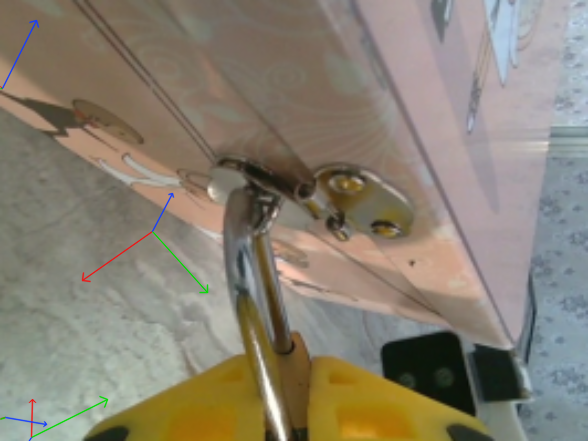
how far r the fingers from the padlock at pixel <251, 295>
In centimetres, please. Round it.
4 centimeters from the fingertips.
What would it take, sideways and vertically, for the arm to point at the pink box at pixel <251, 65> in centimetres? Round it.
The move is 0 centimeters to the left and 7 centimeters up.
